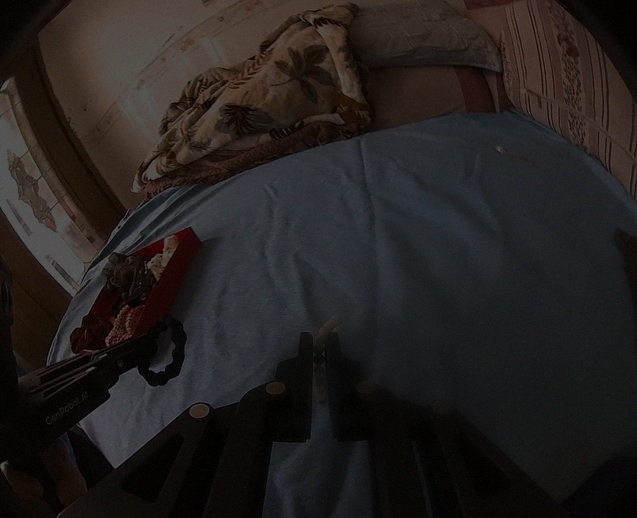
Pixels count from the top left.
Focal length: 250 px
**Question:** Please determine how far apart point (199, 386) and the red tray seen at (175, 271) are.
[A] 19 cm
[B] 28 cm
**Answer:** [A]

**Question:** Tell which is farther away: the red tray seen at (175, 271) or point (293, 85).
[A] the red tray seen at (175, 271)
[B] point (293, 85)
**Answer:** [B]

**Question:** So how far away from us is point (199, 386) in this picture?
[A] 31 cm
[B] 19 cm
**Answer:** [B]

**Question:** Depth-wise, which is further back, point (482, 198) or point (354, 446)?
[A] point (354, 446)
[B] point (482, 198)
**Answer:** [B]

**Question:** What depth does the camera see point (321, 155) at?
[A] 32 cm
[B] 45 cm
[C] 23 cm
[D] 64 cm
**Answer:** [B]

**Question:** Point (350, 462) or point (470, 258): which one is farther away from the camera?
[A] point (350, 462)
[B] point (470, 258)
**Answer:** [B]

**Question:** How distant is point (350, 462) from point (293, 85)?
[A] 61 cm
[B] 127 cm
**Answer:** [A]

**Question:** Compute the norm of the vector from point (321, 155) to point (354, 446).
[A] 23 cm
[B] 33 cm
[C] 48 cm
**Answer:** [C]

